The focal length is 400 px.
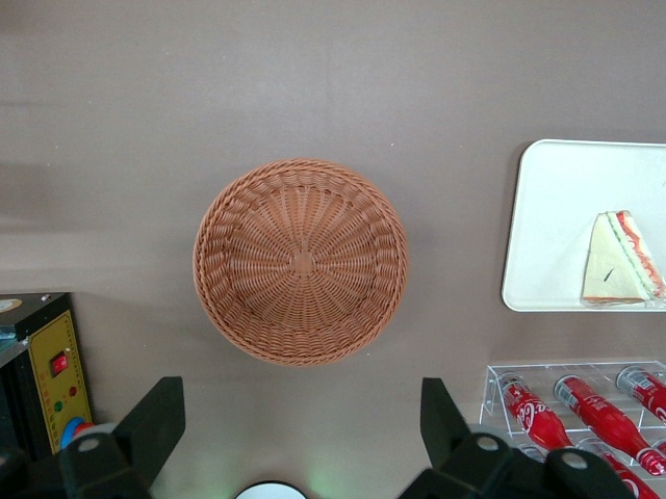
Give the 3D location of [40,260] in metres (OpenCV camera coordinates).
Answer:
(-0.425, 0.008, 0.576)

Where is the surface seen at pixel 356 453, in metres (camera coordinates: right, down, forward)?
(0.036, 0.346, 0.698)

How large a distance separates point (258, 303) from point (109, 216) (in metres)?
0.242

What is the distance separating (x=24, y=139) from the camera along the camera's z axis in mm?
533

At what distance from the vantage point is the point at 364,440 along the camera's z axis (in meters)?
0.693

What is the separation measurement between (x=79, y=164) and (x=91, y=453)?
0.557 metres

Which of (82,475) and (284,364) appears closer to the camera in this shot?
(82,475)

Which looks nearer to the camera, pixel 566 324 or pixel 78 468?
pixel 78 468

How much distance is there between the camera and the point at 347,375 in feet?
2.159

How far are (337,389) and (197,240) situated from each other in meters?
0.331

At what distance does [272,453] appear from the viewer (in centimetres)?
68.6

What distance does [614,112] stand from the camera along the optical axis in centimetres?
57.8

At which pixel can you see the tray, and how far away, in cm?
(552, 222), 61.2 cm

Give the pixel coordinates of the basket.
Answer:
(300, 261)

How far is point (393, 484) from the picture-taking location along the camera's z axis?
721mm

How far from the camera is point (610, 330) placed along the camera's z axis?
0.671 meters

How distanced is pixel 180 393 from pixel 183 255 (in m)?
0.473

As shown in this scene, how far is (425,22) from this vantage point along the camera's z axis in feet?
1.740

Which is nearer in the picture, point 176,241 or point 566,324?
point 176,241
